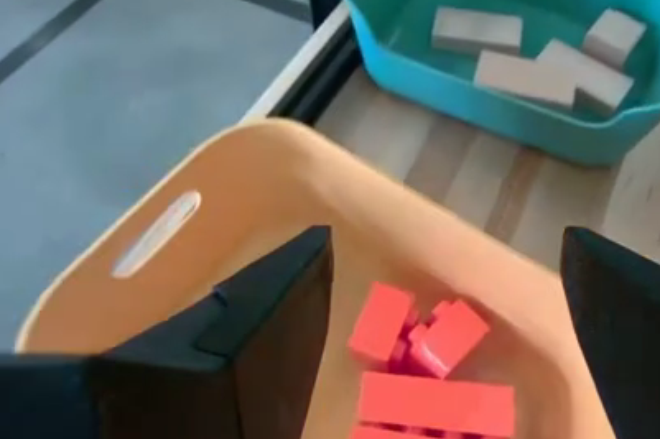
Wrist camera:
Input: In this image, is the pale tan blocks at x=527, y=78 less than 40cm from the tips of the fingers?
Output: yes
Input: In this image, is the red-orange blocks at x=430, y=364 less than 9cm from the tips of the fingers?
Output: no
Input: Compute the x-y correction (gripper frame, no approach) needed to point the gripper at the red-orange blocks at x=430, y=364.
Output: 0.1cm to the left; 10.6cm down
